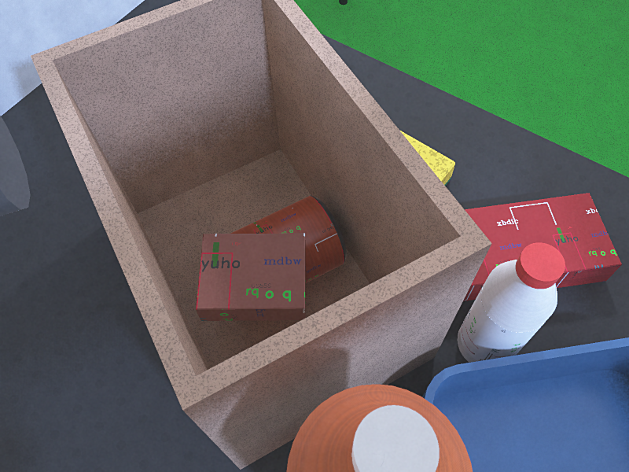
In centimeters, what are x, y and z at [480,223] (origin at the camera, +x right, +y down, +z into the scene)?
(16.2, -1.2, 56.2)

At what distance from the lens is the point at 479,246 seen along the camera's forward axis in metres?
0.343

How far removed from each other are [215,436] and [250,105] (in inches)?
13.01

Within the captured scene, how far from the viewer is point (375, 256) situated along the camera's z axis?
51.6 centimetres

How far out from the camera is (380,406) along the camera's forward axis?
0.250m

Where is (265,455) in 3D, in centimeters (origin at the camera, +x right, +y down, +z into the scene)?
(-4.2, 18.9, 49.6)

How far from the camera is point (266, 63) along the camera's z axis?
54.2 cm

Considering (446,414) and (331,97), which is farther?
(446,414)

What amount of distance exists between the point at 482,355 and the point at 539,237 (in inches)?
5.29

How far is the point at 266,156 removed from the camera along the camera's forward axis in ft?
2.139

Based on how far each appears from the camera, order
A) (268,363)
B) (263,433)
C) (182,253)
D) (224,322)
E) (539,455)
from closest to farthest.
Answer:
(268,363)
(263,433)
(539,455)
(224,322)
(182,253)

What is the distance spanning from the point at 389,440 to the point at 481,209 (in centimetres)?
40.4

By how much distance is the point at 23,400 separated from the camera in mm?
525

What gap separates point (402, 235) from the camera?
434 mm

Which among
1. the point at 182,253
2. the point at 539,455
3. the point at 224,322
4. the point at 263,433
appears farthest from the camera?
the point at 182,253

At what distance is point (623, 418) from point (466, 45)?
4.896 ft

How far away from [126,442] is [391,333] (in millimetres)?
272

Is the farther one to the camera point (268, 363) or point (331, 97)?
point (331, 97)

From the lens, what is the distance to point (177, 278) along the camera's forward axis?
1.900ft

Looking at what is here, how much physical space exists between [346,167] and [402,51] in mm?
1409

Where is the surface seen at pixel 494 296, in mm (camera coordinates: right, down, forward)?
(135, 46, 433)

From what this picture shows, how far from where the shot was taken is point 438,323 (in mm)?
437

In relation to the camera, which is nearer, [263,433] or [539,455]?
[263,433]
